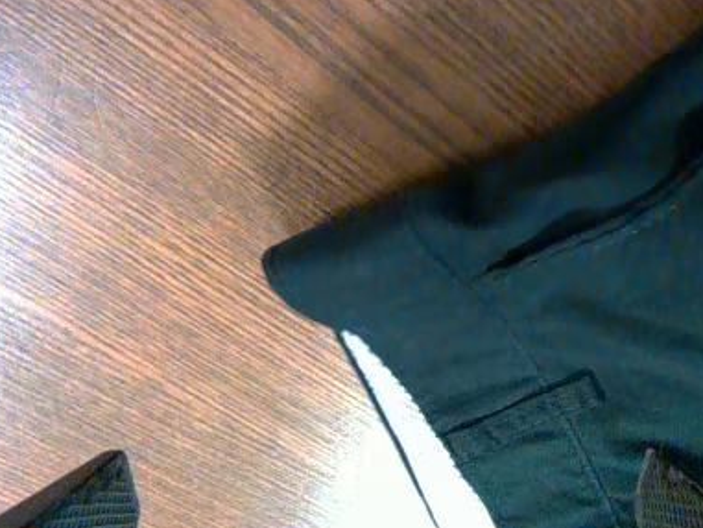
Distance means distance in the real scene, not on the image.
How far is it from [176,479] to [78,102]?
125 mm

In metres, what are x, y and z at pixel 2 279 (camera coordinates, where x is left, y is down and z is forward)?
(0.101, 0.005, 0.181)

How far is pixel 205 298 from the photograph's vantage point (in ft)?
0.59

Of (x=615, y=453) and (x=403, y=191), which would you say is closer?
(x=403, y=191)

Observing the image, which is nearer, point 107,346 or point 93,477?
point 93,477

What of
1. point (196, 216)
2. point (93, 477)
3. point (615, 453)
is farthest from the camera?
point (615, 453)

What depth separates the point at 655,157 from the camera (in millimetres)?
153

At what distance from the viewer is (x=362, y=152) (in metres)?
0.16

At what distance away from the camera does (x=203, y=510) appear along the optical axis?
0.696 ft

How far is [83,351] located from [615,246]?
16.0 cm

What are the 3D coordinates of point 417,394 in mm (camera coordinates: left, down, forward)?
(-21, 41, 188)

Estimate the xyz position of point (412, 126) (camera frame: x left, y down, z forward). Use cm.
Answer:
(-1.6, -3.6, 15.6)

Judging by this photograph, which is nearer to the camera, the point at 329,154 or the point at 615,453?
the point at 329,154

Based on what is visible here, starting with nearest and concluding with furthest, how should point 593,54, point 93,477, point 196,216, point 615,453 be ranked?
point 93,477 < point 593,54 < point 196,216 < point 615,453

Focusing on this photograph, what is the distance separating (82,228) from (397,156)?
0.09 metres

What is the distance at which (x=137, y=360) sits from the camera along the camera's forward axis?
189 millimetres

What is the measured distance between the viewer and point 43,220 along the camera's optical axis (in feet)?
0.57

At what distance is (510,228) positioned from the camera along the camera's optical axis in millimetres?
160

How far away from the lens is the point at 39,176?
0.17m

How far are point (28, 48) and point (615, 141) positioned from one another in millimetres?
151

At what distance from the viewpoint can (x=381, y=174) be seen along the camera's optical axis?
0.531 feet

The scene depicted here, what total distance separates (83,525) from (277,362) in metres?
0.11
